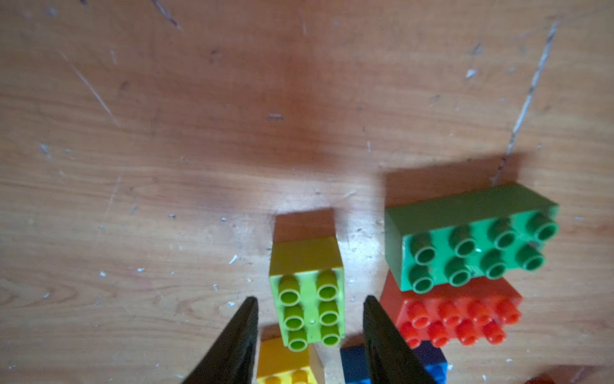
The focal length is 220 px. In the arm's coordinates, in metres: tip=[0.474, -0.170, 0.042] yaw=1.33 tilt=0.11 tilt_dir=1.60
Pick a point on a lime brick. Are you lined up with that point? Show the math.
Lime brick: pixel (307, 292)
Going straight down, the gripper lands at: (310, 305)
Offset right in the picture ~ -0.001 m
Offset up in the picture ~ 0.008 m
Picture right, in the arm's axes = (cos(yaw), sin(yaw)) = (cos(1.33), sin(1.33)) = (0.238, 0.971)
Picture up, in the arm's axes = (-sin(yaw), cos(yaw)) = (-0.971, 0.238)
Move = offset right * picture right + offset up * picture up = -0.001 * (0.238, 0.971) + 0.008 * (-0.971, 0.238) = (-0.008, 0.001) m
Goal = tip + move = (0.474, -0.170) + (-0.008, 0.001) = (0.466, -0.169) m
Length of the move = sqrt((-0.008)**2 + 0.001**2) = 0.008 m
Lined up (within 0.02 m)? 0.008 < 0.02, so yes
